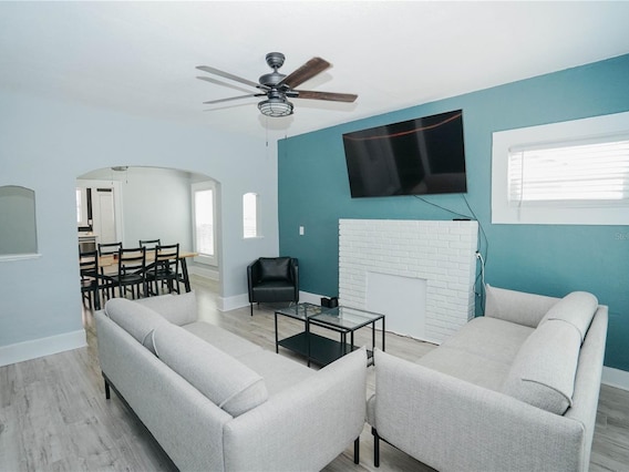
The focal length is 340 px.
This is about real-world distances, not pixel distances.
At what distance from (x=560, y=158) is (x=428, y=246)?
1.42m

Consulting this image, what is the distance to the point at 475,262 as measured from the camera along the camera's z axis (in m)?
3.62

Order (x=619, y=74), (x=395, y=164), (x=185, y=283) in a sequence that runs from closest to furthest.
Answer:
(x=619, y=74) → (x=395, y=164) → (x=185, y=283)

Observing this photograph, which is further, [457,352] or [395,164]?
[395,164]

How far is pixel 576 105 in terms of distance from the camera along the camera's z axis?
9.80 ft

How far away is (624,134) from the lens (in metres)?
2.82

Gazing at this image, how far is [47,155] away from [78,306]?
5.45ft

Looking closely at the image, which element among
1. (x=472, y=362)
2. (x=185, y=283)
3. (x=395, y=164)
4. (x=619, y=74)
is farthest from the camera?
(x=185, y=283)

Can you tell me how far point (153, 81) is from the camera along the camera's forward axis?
9.76 ft

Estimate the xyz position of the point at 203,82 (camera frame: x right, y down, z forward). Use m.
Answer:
(-1.02, -1.40, 3.04)

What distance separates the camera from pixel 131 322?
2196 mm

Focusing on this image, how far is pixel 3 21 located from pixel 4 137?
165cm

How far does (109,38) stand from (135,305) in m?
1.87

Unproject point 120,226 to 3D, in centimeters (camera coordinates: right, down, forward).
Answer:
(-416, -20, 703)

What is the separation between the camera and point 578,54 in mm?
2728

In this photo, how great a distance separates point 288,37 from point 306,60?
1.19ft

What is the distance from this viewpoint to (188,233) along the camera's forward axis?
812 cm

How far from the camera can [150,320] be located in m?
2.12

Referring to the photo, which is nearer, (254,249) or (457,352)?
(457,352)

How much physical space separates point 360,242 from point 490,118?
1.97m

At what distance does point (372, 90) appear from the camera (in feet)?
11.1

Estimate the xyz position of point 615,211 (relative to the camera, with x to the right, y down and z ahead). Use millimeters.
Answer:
(2455, -204, 2871)

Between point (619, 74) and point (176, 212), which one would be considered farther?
point (176, 212)
